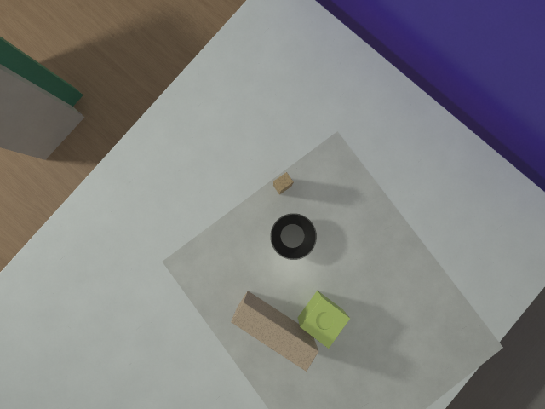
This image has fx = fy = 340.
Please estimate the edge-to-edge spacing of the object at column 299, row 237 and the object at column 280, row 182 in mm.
41 mm
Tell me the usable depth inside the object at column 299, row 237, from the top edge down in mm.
31 mm
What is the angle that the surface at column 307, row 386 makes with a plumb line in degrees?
90 deg
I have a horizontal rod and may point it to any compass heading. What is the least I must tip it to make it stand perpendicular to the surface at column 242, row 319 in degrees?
90 deg
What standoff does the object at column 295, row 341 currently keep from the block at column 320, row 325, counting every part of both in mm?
6 mm
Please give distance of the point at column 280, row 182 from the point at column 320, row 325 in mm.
259 mm
